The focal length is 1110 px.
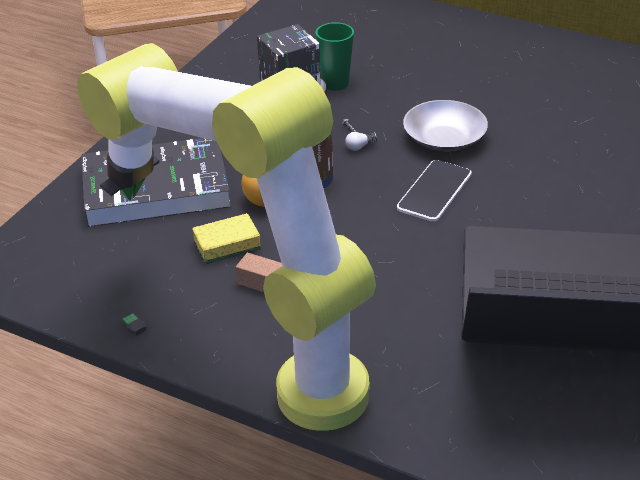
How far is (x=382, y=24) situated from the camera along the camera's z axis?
7.179ft

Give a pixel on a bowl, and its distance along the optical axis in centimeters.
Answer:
[445,124], 190.9 centimeters

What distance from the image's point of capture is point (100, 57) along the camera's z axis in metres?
3.009

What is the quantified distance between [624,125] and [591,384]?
61.5 centimetres

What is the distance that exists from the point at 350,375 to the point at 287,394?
0.086 m

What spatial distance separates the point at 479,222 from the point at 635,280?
0.835ft

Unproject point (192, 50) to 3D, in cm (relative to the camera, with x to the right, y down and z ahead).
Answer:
(-42.9, -63.7, 374.9)

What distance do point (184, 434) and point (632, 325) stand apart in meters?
1.331

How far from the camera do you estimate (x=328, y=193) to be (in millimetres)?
1775

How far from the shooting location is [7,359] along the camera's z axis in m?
2.659

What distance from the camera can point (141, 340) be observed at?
1532mm

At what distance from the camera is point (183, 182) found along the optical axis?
5.748ft

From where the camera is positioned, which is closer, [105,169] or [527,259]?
[527,259]

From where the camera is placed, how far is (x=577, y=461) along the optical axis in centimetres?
135.4

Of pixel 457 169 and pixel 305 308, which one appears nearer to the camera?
pixel 305 308

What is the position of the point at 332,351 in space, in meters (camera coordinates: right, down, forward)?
(0.015, 0.134, 1.345)

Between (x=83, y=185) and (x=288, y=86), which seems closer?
(x=288, y=86)

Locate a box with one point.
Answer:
(255, 271)

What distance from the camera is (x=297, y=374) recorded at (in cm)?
139.5
